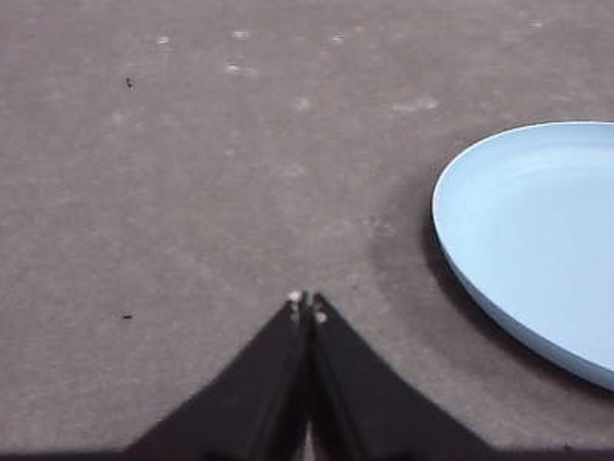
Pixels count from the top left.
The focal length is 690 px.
How much farther than the point at <608, 432> is the point at <490, 114> from the camera? Use a full sentence. Relative to the point at <608, 432>, the point at <490, 114> is further back by 204mm.
Which is closer to the camera if you compare the point at <31, 244> and the point at <14, 351>? Use a full sentence. The point at <31, 244> and the point at <14, 351> differ in depth, and the closer of them is the point at <14, 351>.
Estimate how far from the lens the point at <328, 212> is. Use a full sentence. By my estimate, the point at <328, 212> is 369mm from the camera.
Distance of the point at <201, 395> from camera < 40mm? Write 1 for yes and 0 for no. 0
What's the camera's distance to the point at <395, 29>? Use a full sentence. Along the camera's viewing axis, the point at <395, 29> is 588mm out.
